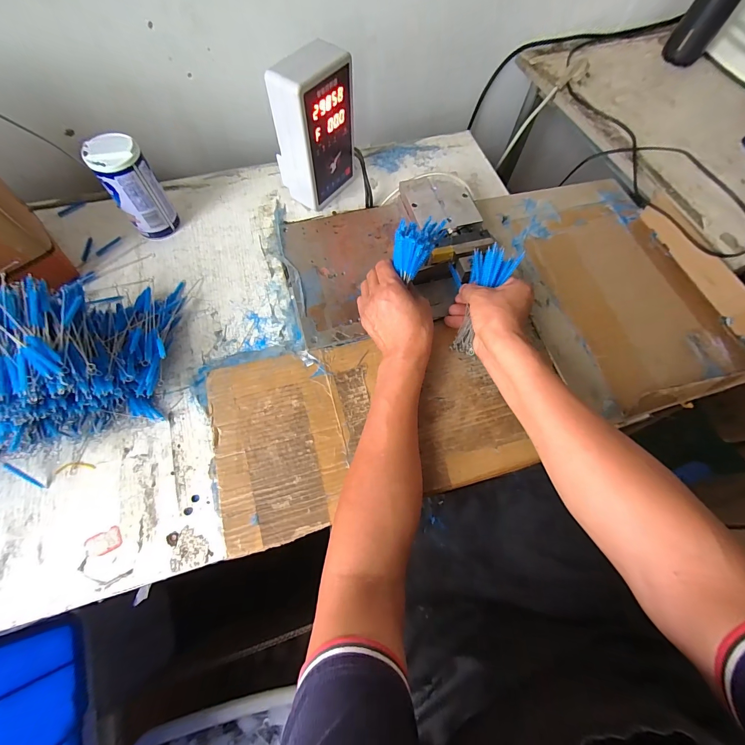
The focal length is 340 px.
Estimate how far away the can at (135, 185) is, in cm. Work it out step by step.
Opposite edges: (96, 135), (173, 233)
Physical size ≈ 17.6 cm
Size in the image = √((173 − 96)² + (233 − 135)²) = 125 px
Distance from the camera = focal length × physical size ÷ size in the image = 340 × 17.6 ÷ 125 = 47.9 cm
